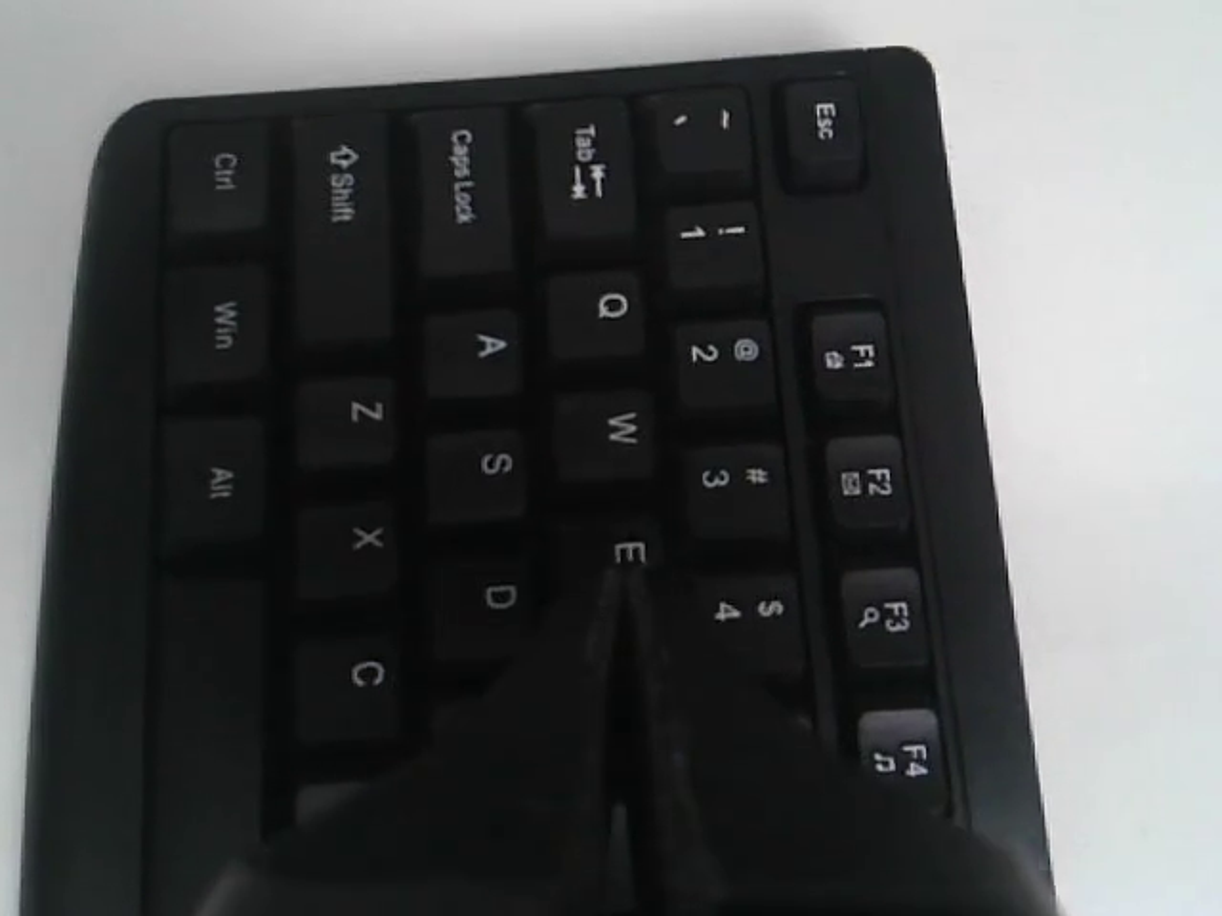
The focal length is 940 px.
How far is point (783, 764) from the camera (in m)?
0.07
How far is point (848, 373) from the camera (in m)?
0.14
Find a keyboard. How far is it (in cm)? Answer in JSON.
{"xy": [426, 353], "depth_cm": 14.1}
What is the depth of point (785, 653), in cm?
13.2
